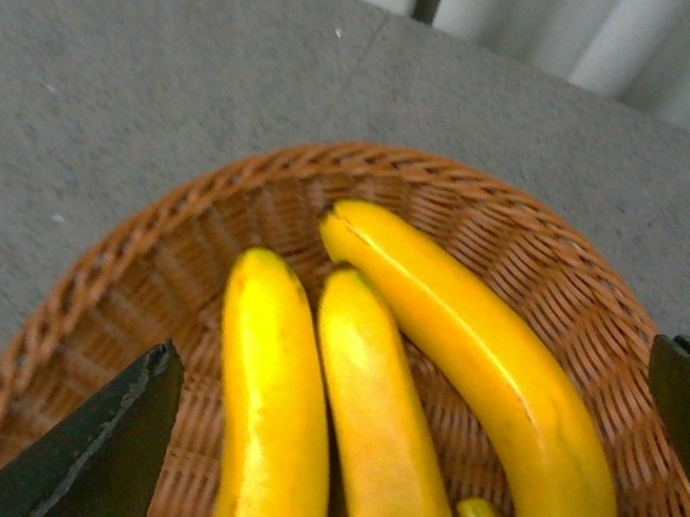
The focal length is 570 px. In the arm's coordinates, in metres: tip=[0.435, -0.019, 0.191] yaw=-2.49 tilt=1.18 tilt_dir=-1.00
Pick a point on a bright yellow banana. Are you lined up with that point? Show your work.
Bright yellow banana: pixel (271, 504)
Going straight down, the gripper lands at: (305, 501)
Offset right in the picture: about -0.011 m
Offset up in the picture: about -0.002 m
Picture right, in the arm's axes = (cos(yaw), sin(yaw)) = (cos(-2.49), sin(-2.49)) = (-0.795, -0.606)
Picture up, in the arm's axes = (-sin(yaw), cos(yaw)) = (0.606, -0.795)
Move = offset right * picture right + offset up * picture up = -0.011 * (-0.795, -0.606) + (-0.002) * (0.606, -0.795) = (0.008, 0.008) m
New position = tip + move = (0.435, -0.019) + (0.008, 0.008) = (0.443, -0.011) m
Distance to move = sqrt(0.008^2 + 0.008^2) = 0.011 m
Lined up (within 0.02 m)? 0.011 < 0.02, so yes
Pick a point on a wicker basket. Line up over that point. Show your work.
Wicker basket: pixel (144, 289)
Going straight down, the gripper lands at: (305, 501)
Offset right in the picture: about -0.070 m
Offset up in the picture: about 0.075 m
Picture right, in the arm's axes = (cos(yaw), sin(yaw)) = (cos(-2.49), sin(-2.49)) = (-0.795, -0.606)
Picture up, in the arm's axes = (-sin(yaw), cos(yaw)) = (0.606, -0.795)
Move = offset right * picture right + offset up * picture up = -0.070 * (-0.795, -0.606) + 0.075 * (0.606, -0.795) = (0.101, -0.017) m
New position = tip + move = (0.435, -0.019) + (0.101, -0.017) = (0.536, -0.036) m
Distance to move = sqrt(0.101^2 + (-0.017)^2) = 0.102 m
Lined up to begin with (within 0.02 m)? 0.102 >= 0.02, so no
